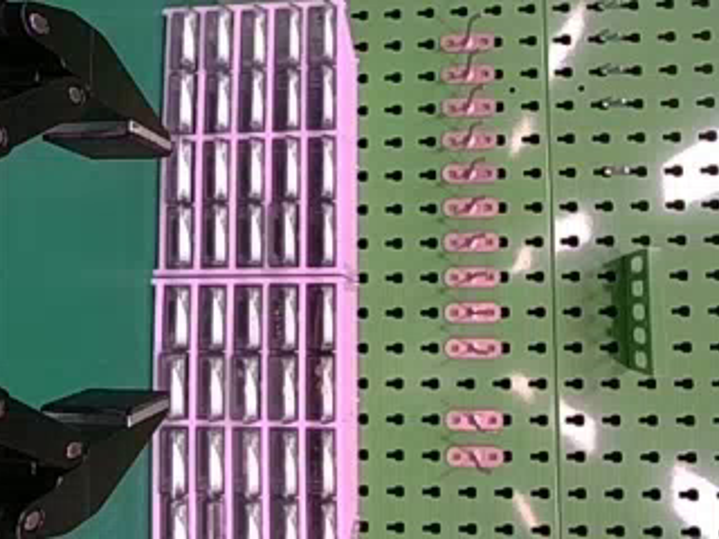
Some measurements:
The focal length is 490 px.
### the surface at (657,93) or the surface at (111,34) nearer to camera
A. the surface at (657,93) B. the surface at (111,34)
B.

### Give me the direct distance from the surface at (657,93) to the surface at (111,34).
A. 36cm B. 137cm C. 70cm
C.

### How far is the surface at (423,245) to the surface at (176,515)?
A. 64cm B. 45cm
B.

